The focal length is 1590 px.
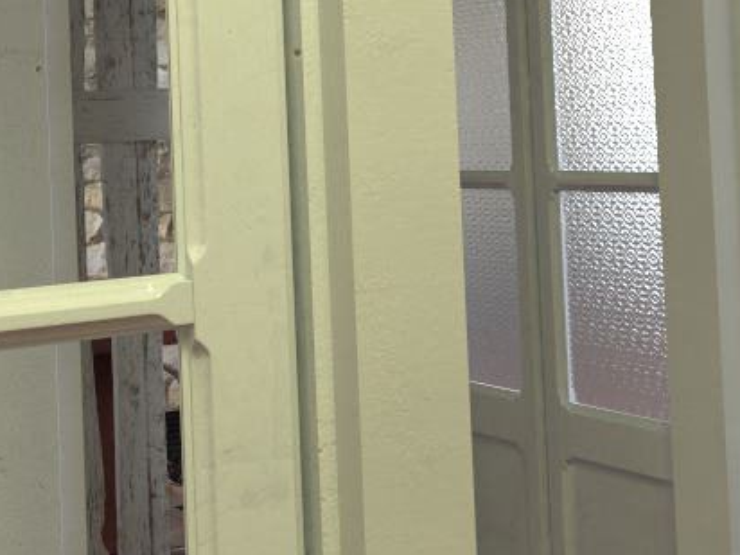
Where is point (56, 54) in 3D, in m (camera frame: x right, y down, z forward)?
(-0.39, -0.28, 2.02)

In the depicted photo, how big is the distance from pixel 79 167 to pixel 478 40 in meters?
0.97

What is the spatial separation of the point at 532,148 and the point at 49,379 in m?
1.40

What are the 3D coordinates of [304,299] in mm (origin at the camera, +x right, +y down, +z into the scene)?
(-51, 16, 1271)

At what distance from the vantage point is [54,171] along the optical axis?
2.03 m

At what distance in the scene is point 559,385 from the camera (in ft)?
10.4

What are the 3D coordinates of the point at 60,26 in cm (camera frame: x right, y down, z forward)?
(-39, -32, 202)

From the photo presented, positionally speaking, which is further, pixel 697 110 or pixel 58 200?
pixel 697 110

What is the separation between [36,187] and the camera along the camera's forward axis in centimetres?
202

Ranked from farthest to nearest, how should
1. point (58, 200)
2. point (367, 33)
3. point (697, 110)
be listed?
1. point (697, 110)
2. point (58, 200)
3. point (367, 33)

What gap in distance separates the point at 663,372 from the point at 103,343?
2.06 metres

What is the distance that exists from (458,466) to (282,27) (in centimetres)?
37

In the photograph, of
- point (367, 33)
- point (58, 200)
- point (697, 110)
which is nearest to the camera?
point (367, 33)

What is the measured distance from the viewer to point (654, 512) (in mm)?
2958

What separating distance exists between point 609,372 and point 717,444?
16.4 inches

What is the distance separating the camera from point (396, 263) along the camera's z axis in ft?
4.09

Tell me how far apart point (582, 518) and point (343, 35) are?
2092 mm

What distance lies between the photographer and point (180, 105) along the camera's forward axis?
3.96ft

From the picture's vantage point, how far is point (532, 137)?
10.4ft

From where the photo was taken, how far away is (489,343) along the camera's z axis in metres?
3.38

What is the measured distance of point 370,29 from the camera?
48.2 inches
